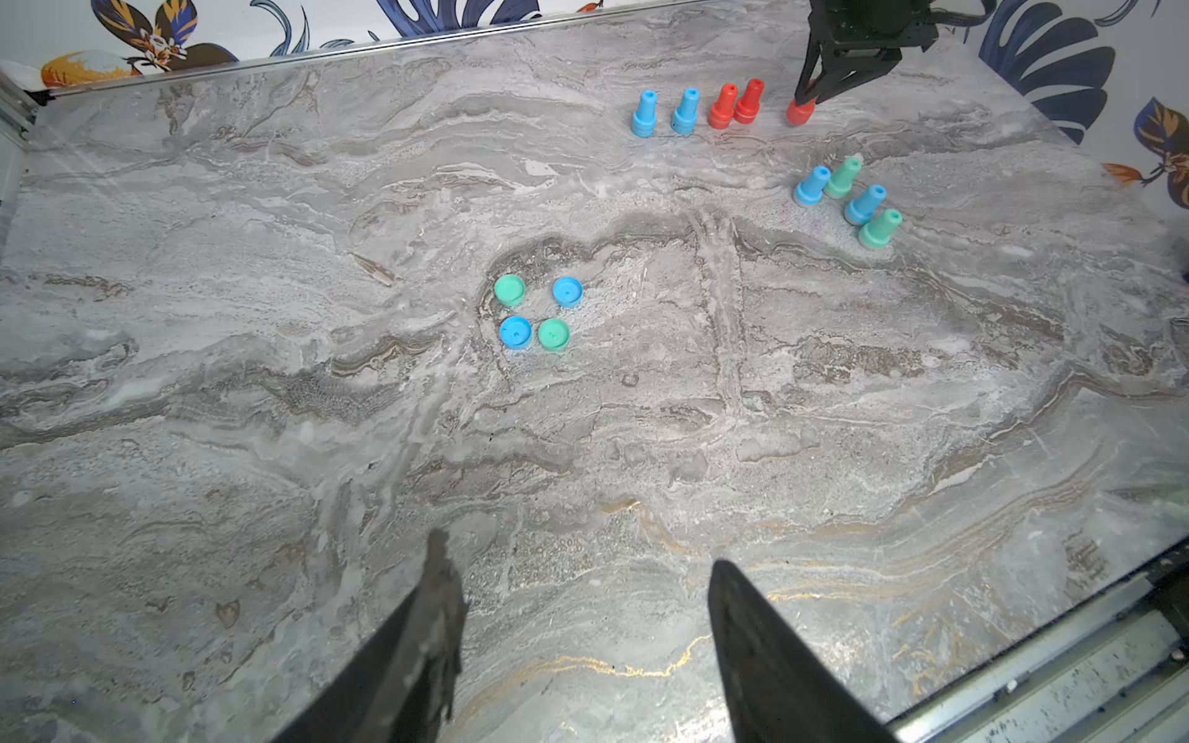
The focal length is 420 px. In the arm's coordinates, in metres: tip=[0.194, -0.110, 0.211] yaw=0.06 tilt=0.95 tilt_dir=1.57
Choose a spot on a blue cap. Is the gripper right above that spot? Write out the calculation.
Blue cap: pixel (514, 329)
Spot straight below the gripper: (561, 582)
Gap right in the picture ≈ -0.043 m
Gap up in the picture ≈ 0.175 m
Picture right, in the arm's axes = (cos(yaw), sin(yaw)) = (cos(0.06), sin(0.06)) = (0.998, 0.060)
Picture up, in the arm's axes = (-sin(yaw), cos(yaw)) = (-0.060, 0.998)
Move = gap right × picture right + gap up × picture up = -0.043 × (0.998, 0.060) + 0.175 × (-0.060, 0.998) = (-0.053, 0.172) m
Target = tip + move = (0.194, -0.110) + (-0.053, 0.172) = (0.141, 0.062) m
Distance to move = √((-0.053)² + 0.172²) = 0.180 m
Lined up (within 0.02 m)? 0.180 ≥ 0.02, so no
